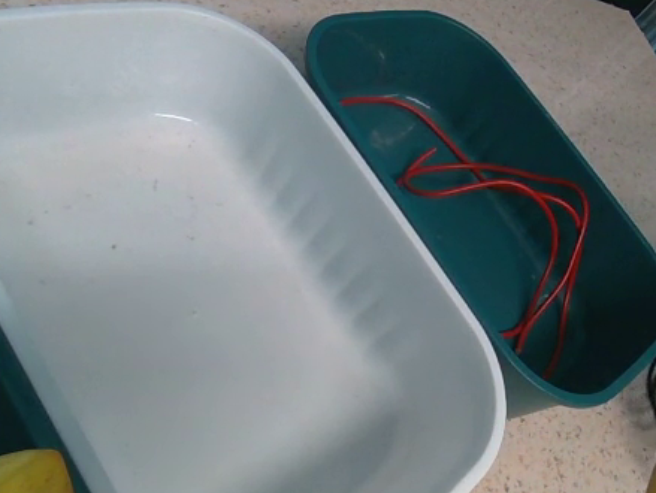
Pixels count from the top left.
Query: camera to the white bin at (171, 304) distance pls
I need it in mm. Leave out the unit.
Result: 262
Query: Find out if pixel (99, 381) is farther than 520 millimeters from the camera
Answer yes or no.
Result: No
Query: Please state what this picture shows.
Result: The picture shows plastic bins on a speckled surface, including a white one with nothing but small specks in it and a teal one holding red wire or cord.
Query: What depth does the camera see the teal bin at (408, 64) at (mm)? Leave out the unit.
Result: 395
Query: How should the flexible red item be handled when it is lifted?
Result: Grip gently and avoid snagging.
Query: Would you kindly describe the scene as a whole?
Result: A large white bin stands on a pale speckled surface beside a teal bin that contains a loosely tangled red wire or cord. The white bin holds only a few small specks. At the lower left, part of a yellow object is visible against another dark teal surface.
